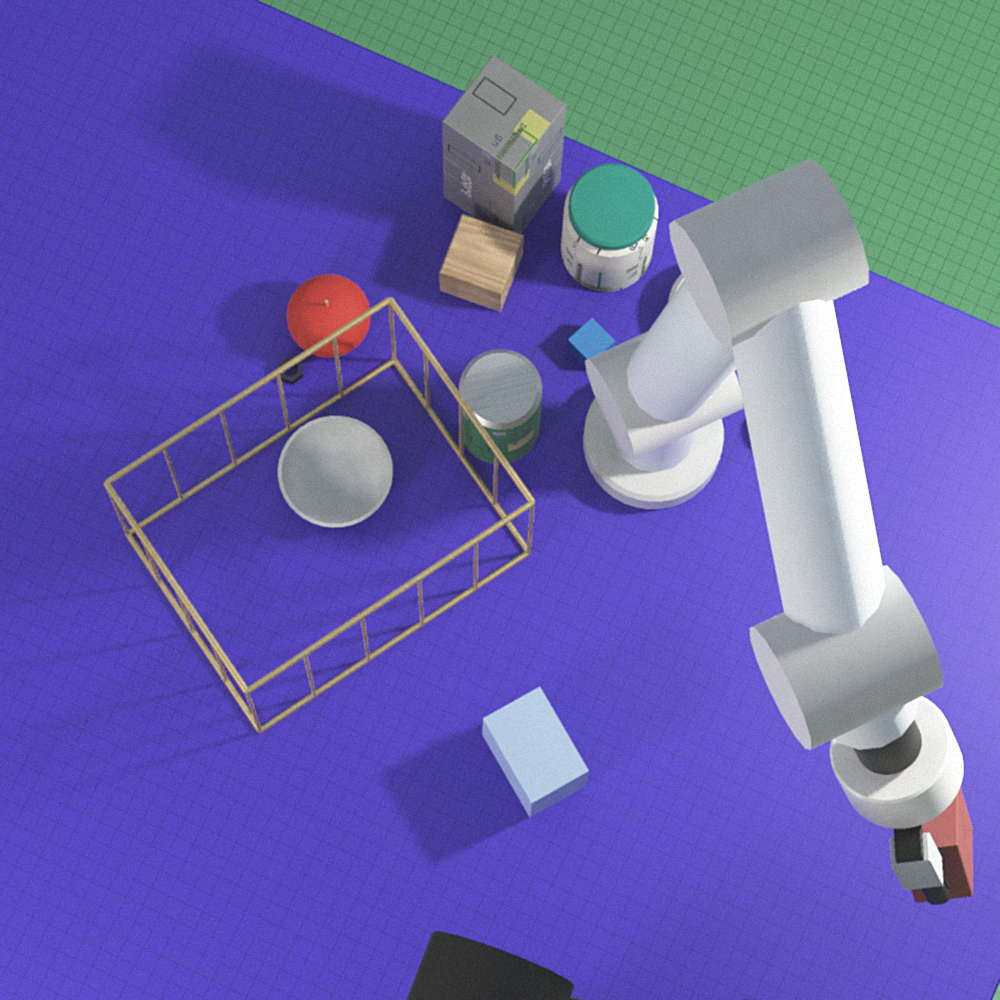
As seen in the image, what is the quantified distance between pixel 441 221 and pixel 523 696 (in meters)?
0.430

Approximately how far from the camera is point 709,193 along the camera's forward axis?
12.223 feet

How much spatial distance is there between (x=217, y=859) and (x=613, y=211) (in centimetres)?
60.9

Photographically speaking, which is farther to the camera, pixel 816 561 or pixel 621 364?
pixel 621 364

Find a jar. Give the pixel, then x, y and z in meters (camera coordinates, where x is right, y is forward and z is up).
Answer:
[609,227], at (0.088, 2.834, 0.218)

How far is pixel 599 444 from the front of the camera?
2.883 m

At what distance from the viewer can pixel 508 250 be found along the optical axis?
2901 millimetres

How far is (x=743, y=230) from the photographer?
7.015 ft

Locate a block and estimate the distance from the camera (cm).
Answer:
[535, 752], 278.1 cm

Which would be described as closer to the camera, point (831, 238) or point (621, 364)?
point (831, 238)

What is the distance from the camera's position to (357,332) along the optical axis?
113.82 inches

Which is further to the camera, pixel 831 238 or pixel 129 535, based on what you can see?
pixel 129 535

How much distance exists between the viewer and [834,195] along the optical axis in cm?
214.4

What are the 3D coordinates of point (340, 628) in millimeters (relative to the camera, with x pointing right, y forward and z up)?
(-122, 2696, -98)

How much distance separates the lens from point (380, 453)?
2894 millimetres

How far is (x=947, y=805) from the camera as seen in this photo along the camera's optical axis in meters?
2.386

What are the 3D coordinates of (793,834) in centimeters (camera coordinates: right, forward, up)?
(23.6, 284.6, -26.9)

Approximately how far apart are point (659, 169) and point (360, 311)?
909 millimetres

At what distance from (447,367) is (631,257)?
7.34 inches
